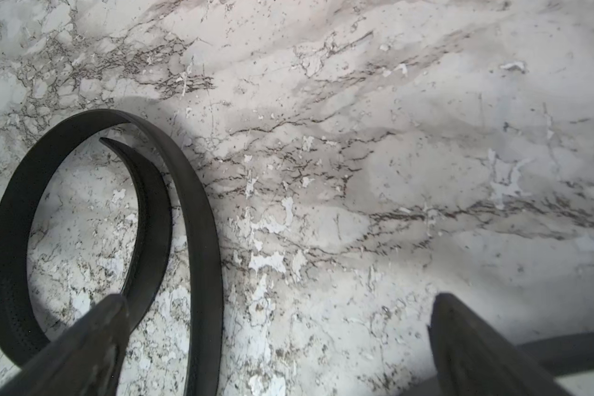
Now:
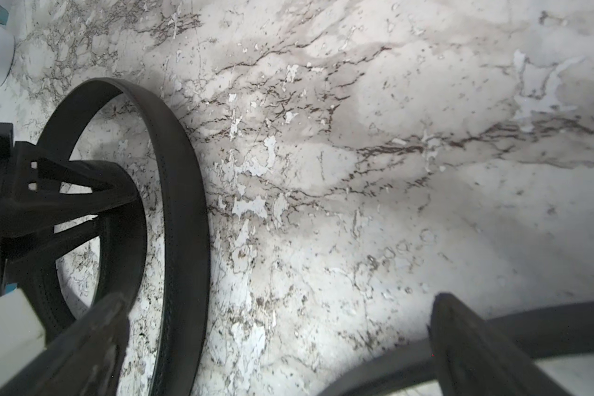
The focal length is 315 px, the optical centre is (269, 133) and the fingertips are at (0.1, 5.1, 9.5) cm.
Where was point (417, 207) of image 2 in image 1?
[422, 265]
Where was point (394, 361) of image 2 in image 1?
out of view
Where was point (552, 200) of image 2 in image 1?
[520, 261]
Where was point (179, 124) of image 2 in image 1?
[192, 180]
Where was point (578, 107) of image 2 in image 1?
[533, 193]
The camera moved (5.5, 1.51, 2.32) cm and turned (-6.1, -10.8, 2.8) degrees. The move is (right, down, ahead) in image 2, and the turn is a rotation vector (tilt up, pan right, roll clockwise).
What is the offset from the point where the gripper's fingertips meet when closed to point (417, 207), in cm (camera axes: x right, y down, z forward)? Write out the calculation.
In image 1: (422, 265)
Lens distortion: small
Without the rotation = (422, 265) rotated by (6.1, 10.8, -2.8) degrees = (502, 231)
Parallax in x = 502 - 417 = 85 px
Pixels from centre = 502 - 269 = 233 px
Depth = (focal length * move right - pixels from centre * move ahead) / parallax = (315 * 5.5 - 233 * 2.32) / 85 = (1732.5 - 540.56) / 85 = 1191.94 / 85 = 14.0 cm
Right of the camera ≈ 6.6 cm
Down from the camera ≈ 3.1 cm
Offset = (right, down, depth) - fingertips = (6.6, 3.1, 14.0) - (0.1, 5.1, 9.5) = (6.5, -2.0, 4.5) cm
Would the fingertips close on that exact spot? no
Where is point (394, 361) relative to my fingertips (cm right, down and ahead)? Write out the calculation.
In image 1: out of view, so can't triangulate
Estimated depth ≈ 12.6 cm
Right of the camera ≈ 5.0 cm
Down from the camera ≈ 8.5 cm
Offset = (right, down, depth) - fingertips = (5.0, 8.5, 12.6) - (0.1, 5.1, 9.5) = (4.9, 3.4, 3.1) cm
Would the fingertips close on that exact spot? no
